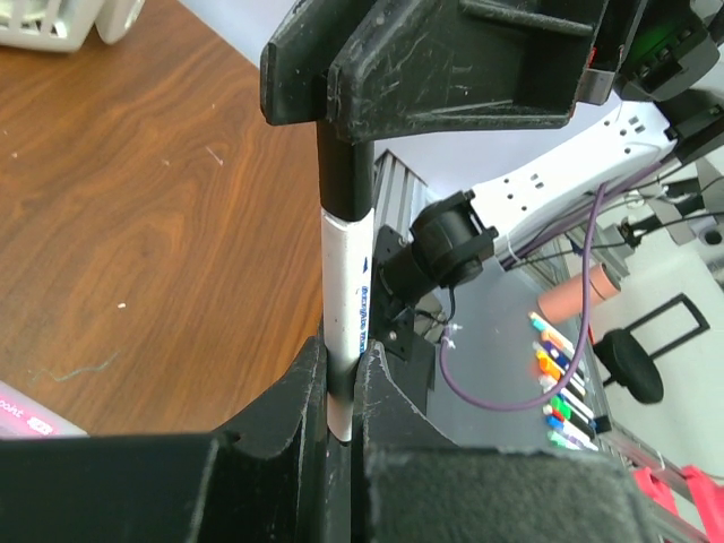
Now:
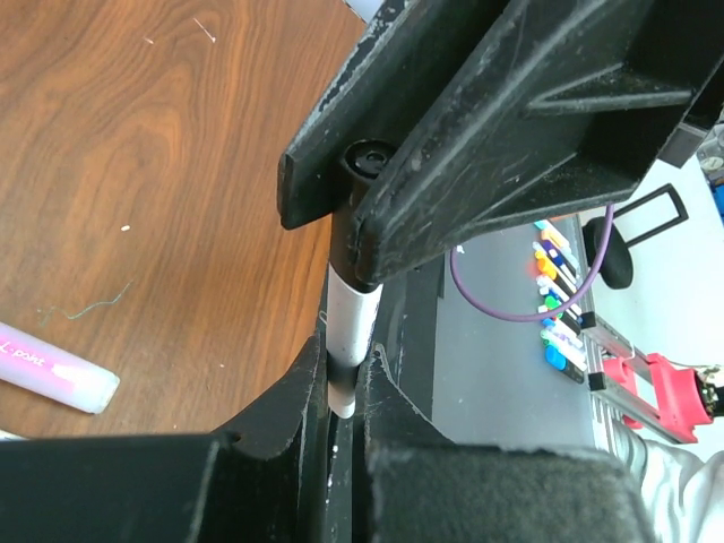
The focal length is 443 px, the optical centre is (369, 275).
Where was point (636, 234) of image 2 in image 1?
[658, 346]
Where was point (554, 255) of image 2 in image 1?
[556, 355]
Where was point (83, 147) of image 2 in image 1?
[96, 239]
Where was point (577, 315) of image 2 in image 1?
[589, 418]
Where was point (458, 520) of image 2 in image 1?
on the gripper
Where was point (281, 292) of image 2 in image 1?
[263, 373]
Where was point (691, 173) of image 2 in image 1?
[705, 284]
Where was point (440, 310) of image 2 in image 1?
[430, 401]
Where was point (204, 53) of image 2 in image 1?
[211, 172]
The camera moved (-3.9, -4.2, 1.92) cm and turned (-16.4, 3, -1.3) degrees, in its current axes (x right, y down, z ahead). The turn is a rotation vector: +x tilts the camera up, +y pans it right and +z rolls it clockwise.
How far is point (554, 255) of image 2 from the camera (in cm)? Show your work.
Match in image 1: (556, 355)
Lens distortion: small
Corrected for the turn = (556, 355) rotated by (16.4, -3, 1.3) degrees = (527, 231)
Parallax in x = 527 − 554 = -27 px
Pixels from centre = 527 − 369 = 158 px
Depth = (focal length × move right − pixels from centre × move ahead) ÷ parallax = (443 × (-3.9) − 158 × 1.92) ÷ (-27) = (-1727.7 − 303.36) ÷ (-27) = -2031.06 ÷ (-27) = 75.2 cm
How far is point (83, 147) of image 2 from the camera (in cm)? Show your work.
Match in image 1: (96, 239)
Lens distortion: small
Corrected for the turn = (96, 239) rotated by (16.4, -3, 1.3) degrees = (44, 93)
Parallax in y = 93 − 147 = -54 px
Pixels from centre = 93 − 275 = -182 px
Depth = (focal length × move down − pixels from centre × move ahead) ÷ parallax = (443 × (-4.2) − (-182) × 1.92) ÷ (-54) = (-1860.6 − (-349.44)) ÷ (-54) = -1511.16 ÷ (-54) = 28.0 cm
